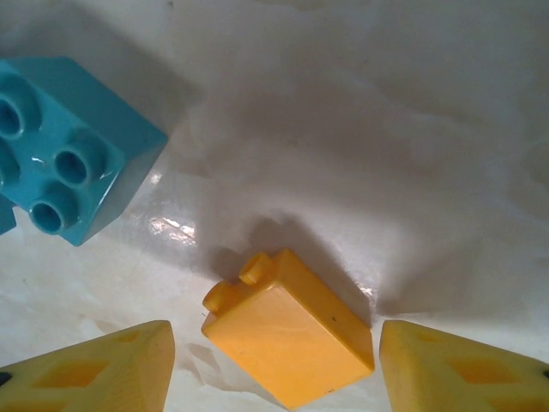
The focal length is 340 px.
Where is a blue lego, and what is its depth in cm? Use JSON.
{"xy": [79, 152], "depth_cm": 6.8}
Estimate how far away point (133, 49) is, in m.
0.080
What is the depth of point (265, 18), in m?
0.072
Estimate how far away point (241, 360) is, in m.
0.096
